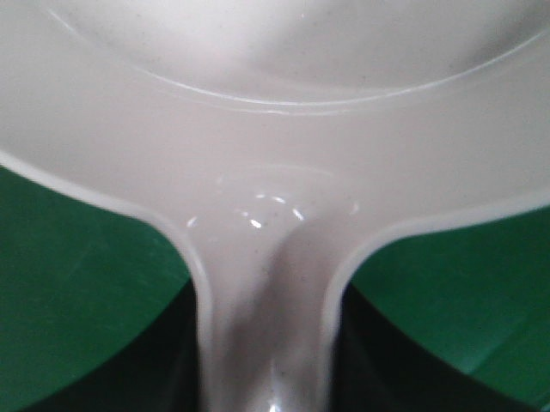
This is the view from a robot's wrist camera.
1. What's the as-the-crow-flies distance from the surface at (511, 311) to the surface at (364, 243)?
114mm.
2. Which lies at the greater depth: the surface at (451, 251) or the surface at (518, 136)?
The surface at (451, 251).
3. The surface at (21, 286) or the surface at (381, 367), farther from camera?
The surface at (21, 286).
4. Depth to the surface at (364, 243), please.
109mm.
